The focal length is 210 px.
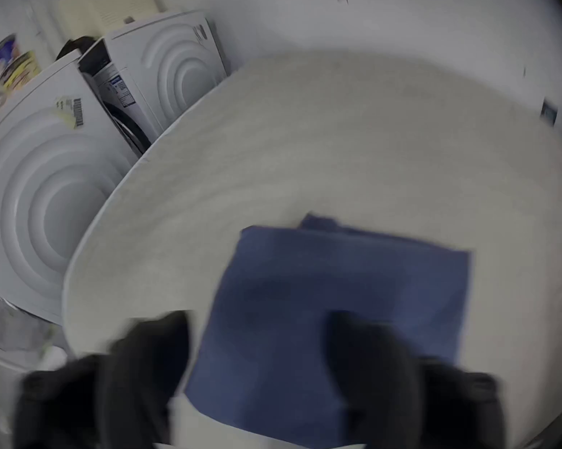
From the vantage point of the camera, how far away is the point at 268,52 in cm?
78.3

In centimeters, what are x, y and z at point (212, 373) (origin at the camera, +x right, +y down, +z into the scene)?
(-5.8, 13.6, 14.7)

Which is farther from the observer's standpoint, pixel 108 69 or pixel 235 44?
pixel 235 44

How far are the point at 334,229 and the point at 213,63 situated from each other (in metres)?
0.95

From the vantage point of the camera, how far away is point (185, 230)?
245 mm

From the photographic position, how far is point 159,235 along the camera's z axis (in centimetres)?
24.7

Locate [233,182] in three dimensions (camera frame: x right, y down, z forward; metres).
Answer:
(-0.065, -0.059, 0.278)

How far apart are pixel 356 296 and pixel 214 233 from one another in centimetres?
17.1

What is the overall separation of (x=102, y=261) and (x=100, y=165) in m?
0.33

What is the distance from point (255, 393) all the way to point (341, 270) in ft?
0.44

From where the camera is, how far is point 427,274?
0.17 m

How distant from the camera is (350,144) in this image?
11.25 inches

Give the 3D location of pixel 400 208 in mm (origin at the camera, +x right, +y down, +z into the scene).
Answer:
(143, -18, 221)

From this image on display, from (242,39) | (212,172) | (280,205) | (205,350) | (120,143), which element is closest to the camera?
(205,350)

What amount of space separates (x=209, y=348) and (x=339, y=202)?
209 mm

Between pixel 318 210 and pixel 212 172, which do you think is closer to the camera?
pixel 318 210

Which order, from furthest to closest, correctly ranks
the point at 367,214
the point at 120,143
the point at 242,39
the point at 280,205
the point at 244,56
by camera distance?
the point at 244,56, the point at 242,39, the point at 120,143, the point at 280,205, the point at 367,214

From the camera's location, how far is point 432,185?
9.07 inches

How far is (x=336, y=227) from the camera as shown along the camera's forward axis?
0.22m

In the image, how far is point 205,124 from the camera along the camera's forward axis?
1.273 ft

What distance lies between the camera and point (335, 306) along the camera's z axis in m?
0.17

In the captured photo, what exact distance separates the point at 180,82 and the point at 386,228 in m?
0.79
